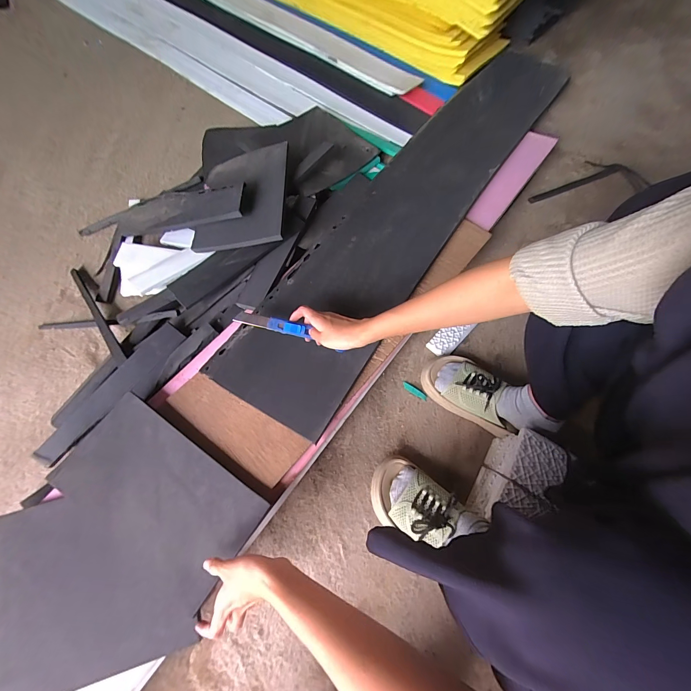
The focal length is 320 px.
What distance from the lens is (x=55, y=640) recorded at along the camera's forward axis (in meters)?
0.390

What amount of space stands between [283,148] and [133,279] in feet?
1.294

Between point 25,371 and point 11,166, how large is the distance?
0.560 meters

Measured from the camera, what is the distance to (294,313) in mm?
515

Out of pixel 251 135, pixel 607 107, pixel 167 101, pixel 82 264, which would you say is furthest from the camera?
pixel 607 107

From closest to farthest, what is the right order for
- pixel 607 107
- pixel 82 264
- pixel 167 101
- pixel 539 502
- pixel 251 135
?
pixel 539 502
pixel 82 264
pixel 251 135
pixel 167 101
pixel 607 107

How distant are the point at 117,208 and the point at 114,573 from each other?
72.6 centimetres

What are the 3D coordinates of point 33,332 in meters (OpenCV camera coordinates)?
(-0.598, -0.024, 0.607)

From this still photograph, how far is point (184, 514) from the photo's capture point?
44.0 cm

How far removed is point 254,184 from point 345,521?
0.637 meters

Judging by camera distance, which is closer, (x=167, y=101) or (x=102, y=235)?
(x=102, y=235)

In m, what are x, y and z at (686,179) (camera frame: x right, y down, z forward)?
(0.327, -0.160, 0.304)

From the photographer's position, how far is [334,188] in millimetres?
743

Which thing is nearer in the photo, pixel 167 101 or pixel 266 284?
pixel 266 284

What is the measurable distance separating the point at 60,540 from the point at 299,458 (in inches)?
13.11

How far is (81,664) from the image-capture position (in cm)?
38.2

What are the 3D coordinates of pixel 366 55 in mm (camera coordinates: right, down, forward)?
(59, -832, 909)

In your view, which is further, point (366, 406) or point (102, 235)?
point (102, 235)

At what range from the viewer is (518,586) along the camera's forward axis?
0.567 feet

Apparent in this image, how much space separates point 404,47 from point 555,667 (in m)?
1.365

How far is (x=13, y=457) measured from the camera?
0.525m

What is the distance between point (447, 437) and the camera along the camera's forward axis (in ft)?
1.900

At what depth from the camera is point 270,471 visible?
18.80 inches
